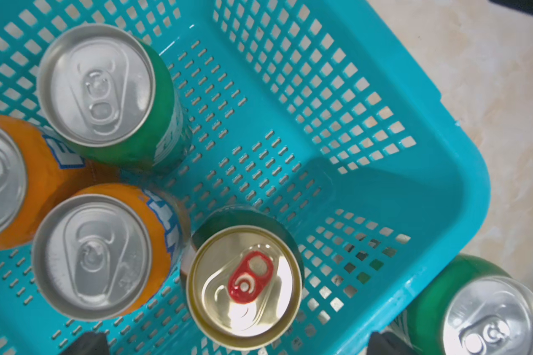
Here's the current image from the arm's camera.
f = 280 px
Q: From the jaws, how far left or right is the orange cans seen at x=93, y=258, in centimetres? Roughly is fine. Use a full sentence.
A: The lateral move that lines the hand up with the orange cans seen at x=93, y=258 is 6 cm left.
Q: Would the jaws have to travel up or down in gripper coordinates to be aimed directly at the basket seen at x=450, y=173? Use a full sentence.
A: In the end effector's frame, pointing straight at the basket seen at x=450, y=173 requires the gripper to move up.
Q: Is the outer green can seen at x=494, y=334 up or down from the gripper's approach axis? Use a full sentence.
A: For pointing at the outer green can seen at x=494, y=334, the required vertical shift in the end effector's frame is down.
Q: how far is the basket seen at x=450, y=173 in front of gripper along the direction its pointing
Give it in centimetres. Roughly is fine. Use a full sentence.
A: The approach depth from the fingertips to the basket seen at x=450, y=173 is about 7 cm.
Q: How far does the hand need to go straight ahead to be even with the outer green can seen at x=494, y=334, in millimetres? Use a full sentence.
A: The fingertips would come level with the outer green can seen at x=494, y=334 after a forward move of 29 mm.
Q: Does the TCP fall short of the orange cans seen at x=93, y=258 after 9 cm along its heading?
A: No
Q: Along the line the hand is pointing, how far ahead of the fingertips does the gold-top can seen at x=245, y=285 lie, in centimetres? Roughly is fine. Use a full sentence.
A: The forward offset of the gold-top can seen at x=245, y=285 from the gripper's fingertips along the gripper's axis is 3 cm.
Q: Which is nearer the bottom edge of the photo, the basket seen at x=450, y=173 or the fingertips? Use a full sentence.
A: The fingertips are closer to the bottom edge than the basket seen at x=450, y=173.
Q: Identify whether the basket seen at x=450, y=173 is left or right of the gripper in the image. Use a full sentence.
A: With respect to the fingers, the basket seen at x=450, y=173 is located on the right.
